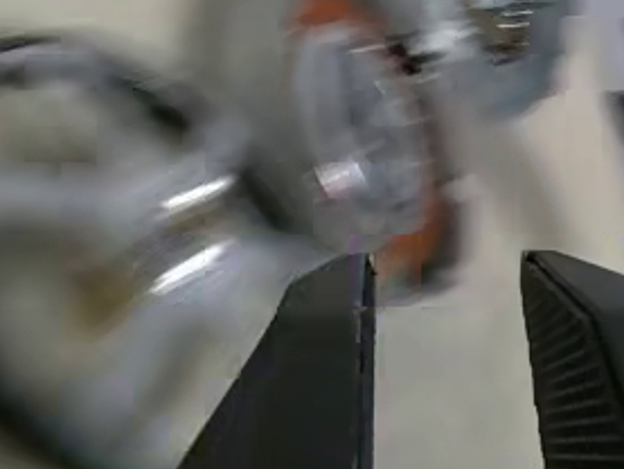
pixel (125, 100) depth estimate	15.5 cm
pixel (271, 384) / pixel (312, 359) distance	0.4 cm
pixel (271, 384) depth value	7.2 cm
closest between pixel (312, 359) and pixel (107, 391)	Pixel (312, 359)
